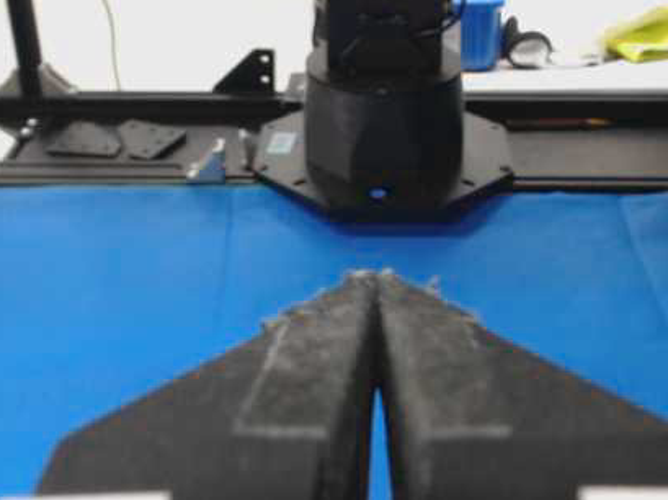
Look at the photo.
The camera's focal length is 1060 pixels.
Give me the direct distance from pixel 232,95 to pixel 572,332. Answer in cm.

My estimate is 38.0cm.

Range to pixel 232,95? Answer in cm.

Around 85.9cm.

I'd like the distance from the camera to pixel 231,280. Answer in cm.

Approximately 64.8cm.

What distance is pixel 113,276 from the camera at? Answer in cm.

Roughly 66.1cm from the viewpoint.

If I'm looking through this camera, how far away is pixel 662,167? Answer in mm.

Approximately 759mm.

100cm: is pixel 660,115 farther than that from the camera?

No

